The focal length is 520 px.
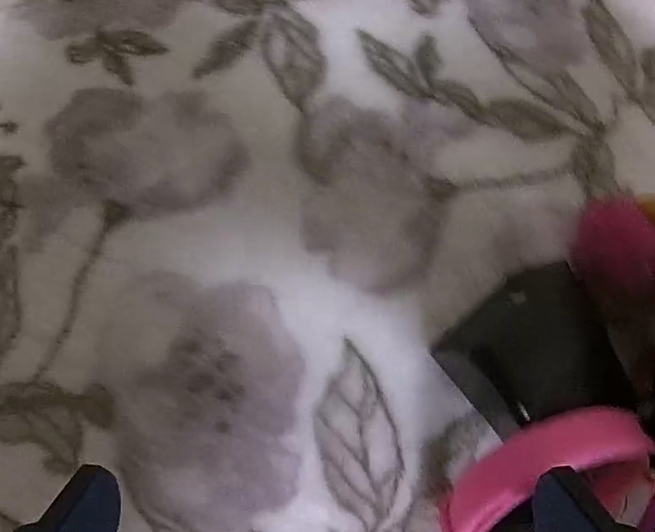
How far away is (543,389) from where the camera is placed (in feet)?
0.411

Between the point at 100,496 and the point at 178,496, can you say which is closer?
the point at 100,496

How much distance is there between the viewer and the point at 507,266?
0.161 meters

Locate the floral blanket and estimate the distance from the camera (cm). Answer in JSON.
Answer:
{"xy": [158, 171], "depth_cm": 15.2}

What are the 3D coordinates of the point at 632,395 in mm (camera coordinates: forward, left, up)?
(131, -92, -36)

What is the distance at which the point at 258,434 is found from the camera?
0.140 m

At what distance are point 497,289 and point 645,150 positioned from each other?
0.101 meters

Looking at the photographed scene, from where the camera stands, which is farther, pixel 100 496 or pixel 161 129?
pixel 161 129

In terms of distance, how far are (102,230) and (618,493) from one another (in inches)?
7.03

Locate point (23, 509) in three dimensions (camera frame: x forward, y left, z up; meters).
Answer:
(0.124, 0.094, -0.072)

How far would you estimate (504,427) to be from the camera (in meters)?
0.137

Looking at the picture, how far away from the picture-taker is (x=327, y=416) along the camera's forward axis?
0.144m

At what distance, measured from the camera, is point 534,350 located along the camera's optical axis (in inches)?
4.97

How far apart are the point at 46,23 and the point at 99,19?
0.022 meters

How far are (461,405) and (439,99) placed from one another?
0.103 metres

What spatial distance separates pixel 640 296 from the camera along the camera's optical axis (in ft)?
0.454

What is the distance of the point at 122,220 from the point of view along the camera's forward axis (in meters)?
0.147

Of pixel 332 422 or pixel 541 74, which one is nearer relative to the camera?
pixel 332 422
